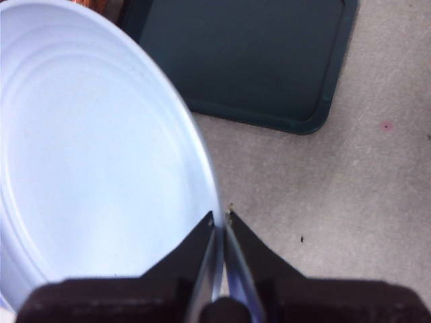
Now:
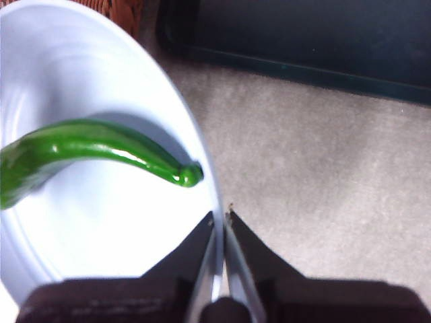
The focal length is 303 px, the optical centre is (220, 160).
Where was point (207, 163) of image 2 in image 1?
moved
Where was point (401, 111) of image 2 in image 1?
[266, 133]
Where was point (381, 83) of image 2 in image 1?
[253, 115]
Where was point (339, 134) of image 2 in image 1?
[229, 148]
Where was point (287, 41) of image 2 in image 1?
[196, 87]
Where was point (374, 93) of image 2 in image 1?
[250, 122]
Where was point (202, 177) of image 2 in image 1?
moved
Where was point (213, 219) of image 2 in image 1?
on the gripper
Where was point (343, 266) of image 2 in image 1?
hidden
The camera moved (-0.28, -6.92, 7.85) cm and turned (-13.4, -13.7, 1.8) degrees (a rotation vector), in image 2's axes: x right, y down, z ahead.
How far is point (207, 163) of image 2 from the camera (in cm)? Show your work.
Match in image 1: it moved, so can't triangulate
Depth: about 11.8 cm
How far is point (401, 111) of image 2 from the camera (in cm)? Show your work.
Match in image 1: (266, 133)
Lens distortion: small
With the camera's turn undone = (266, 133) rotated by (13.4, 13.7, -1.8) degrees = (347, 51)
Parallax in y = 51 - 111 = -60 px
Pixels from centre = 51 - 160 = -109 px
Depth = (focal length * move down - pixels from centre * move ahead) / parallax = (303 * (-6.92) - (-109) * 7.85) / (-60) = (-2096.76 - (-855.65)) / (-60) = -1241.11 / (-60) = 20.7 cm
